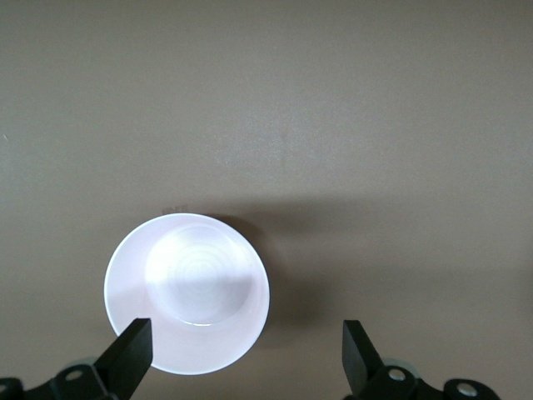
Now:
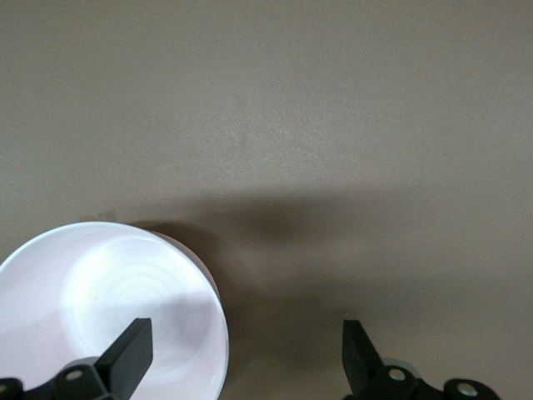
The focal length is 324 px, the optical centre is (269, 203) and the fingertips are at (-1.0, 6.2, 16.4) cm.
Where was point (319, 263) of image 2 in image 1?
[332, 253]
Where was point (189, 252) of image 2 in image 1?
[241, 237]
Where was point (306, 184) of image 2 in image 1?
[326, 195]
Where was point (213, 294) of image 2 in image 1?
[254, 270]
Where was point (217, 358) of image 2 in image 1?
[255, 315]
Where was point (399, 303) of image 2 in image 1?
[393, 287]
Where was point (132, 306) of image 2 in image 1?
[195, 274]
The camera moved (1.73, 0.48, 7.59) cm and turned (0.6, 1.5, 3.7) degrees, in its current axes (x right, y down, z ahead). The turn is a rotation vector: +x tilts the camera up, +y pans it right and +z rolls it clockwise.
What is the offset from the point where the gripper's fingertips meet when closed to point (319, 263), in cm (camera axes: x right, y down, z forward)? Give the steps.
In image 1: (332, 253)
Lens distortion: small
With the camera's turn undone = (332, 253) rotated by (-0.6, -1.5, -3.7) degrees = (327, 252)
Shift in y = 252 − 263 = -11 px
Pixels from centre = 252 − 203 = 49 px
Depth = (focal length × move down − pixels from centre × move ahead) / shift = (324 × 0.48 − 49 × 7.59) / (-11) = (155.52 − 371.91) / (-11) = -216.39 / (-11) = 19.7 cm
Right of the camera = (x − centre x) × depth / focal length = (319 − 269) × 19.7 / 324 = 3.0 cm
Down from the camera = (y − centre y) × depth / focal length = (263 − 203) × 19.7 / 324 = 3.6 cm
From the fingertips = (right, down, depth) − fingertips = (3.0, 3.6, 19.7) − (-1.0, 6.2, 16.4) = (4.0, -2.6, 3.3) cm
If I closed now, would that point be between the fingertips? no
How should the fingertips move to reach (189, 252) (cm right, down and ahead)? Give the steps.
In image 1: (241, 237)
Lens distortion: small
With the camera's turn undone = (241, 237) rotated by (-0.6, -1.5, -3.7) degrees = (235, 243)
Shift in x = 235 − 189 = 46 px
Pixels from centre = 235 − 269 = -34 px
Depth = (focal length × move right − pixels from centre × move ahead) / shift = (324 × 1.73 − (-34) × 7.59) / 46 = (560.52 − (-258.06)) / 46 = 818.58 / 46 = 17.8 cm
Right of the camera = (x − centre x) × depth / focal length = (189 − 269) × 17.8 / 324 = -4.4 cm
Down from the camera = (y − centre y) × depth / focal length = (252 − 203) × 17.8 / 324 = 2.7 cm
From the fingertips = (right, down, depth) − fingertips = (-4.4, 2.7, 17.8) − (-1.0, 6.2, 16.4) = (-3.4, -3.5, 1.4) cm
If I closed now, would that point be between the fingertips? no
